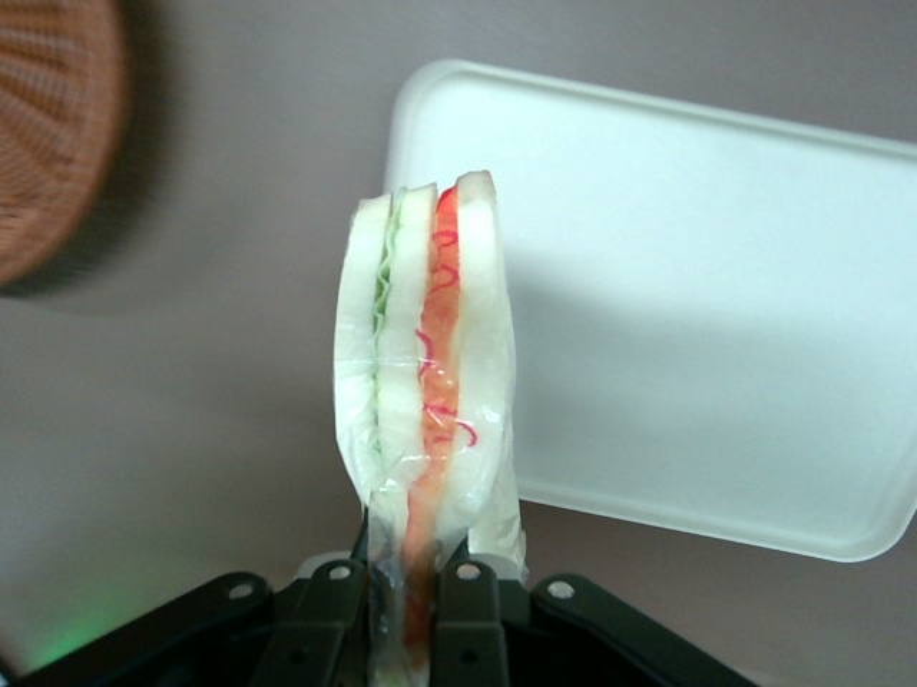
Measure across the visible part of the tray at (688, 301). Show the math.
Physical span ≈ 27.1 cm
Edge pixels: (616, 517), (693, 105)
Apparent span = √((693 - 616)² + (517 - 105)²) = 419 px
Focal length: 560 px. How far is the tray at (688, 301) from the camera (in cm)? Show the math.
Distance = focal length × physical span / apparent span = 560 × 27.1 / 419 = 36.2 cm
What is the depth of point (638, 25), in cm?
30.0
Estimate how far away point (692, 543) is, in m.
0.398
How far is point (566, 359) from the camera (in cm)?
36.3
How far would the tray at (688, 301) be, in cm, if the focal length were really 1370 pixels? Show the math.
Distance = focal length × physical span / apparent span = 1370 × 27.1 / 419 = 88.6 cm
